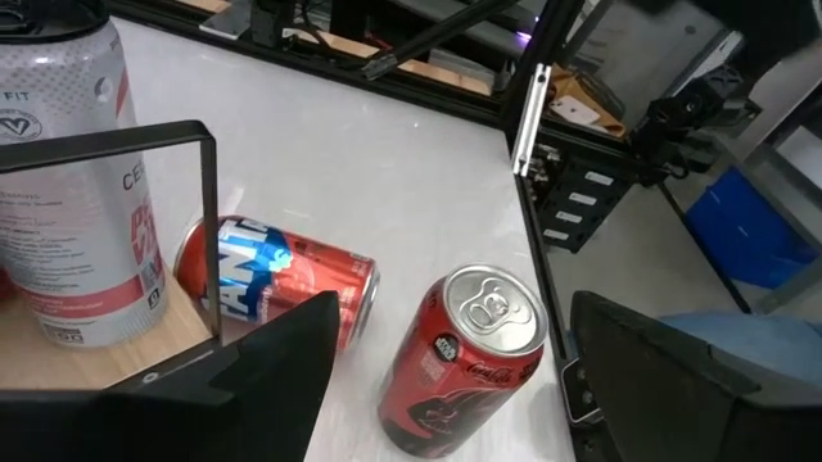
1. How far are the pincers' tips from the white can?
Roughly 154 millimetres.
